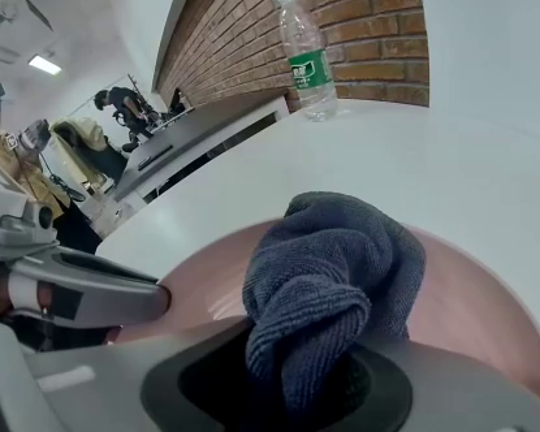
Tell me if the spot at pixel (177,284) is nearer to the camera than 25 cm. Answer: yes
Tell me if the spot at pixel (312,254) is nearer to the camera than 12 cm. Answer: yes
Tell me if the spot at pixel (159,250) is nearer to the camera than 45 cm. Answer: yes
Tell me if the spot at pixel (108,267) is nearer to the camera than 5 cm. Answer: no
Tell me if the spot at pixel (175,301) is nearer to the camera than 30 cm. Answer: yes
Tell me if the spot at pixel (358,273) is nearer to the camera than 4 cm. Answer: no
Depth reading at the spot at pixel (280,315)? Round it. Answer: about 7 cm
